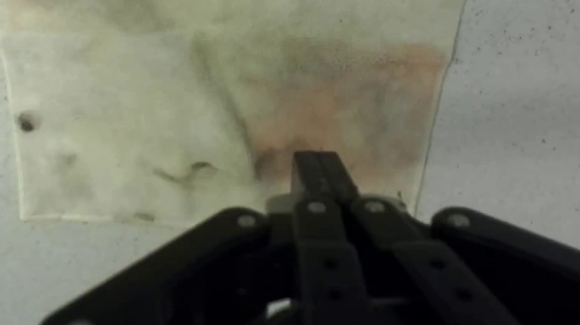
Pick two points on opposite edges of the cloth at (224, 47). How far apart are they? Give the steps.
True size ≈ 28.4 cm
Endpoints: (1, 47), (452, 47)
Size in pixels = 452 - 1 = 451 px
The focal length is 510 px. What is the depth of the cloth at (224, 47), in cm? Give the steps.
Depth = focal length * true size / size in pixels = 510 * 28.4 / 451 = 32.1 cm
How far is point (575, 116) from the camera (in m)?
0.334
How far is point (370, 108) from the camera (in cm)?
33.7
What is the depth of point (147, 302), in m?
0.093
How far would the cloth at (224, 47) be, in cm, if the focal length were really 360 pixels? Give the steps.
Depth = focal length * true size / size in pixels = 360 * 28.4 / 451 = 22.7 cm
